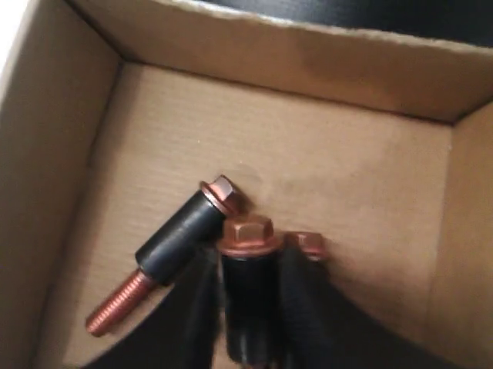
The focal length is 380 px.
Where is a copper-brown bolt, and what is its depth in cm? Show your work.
Position in the image: (168, 250)
Endpoints: (92, 334), (233, 184)
Span in pixels = sqrt((233 - 92)^2 + (334 - 184)^2) = 206 px
Physical span ≈ 7.2 cm
Distance = focal length * physical span / span in pixels = 380 * 7.2 / 206 = 13.3 cm
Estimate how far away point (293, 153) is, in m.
0.148
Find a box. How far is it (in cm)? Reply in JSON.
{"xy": [353, 132], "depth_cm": 15.0}
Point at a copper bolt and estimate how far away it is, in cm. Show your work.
Position in the image: (249, 237)
Endpoints: (223, 236), (275, 236)
Span in pixels = 275 - 223 = 52 px
Physical span ≈ 1.5 cm
Distance = focal length * physical span / span in pixels = 380 * 1.5 / 52 = 11.0 cm
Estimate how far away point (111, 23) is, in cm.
13.4
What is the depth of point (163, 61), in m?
0.155
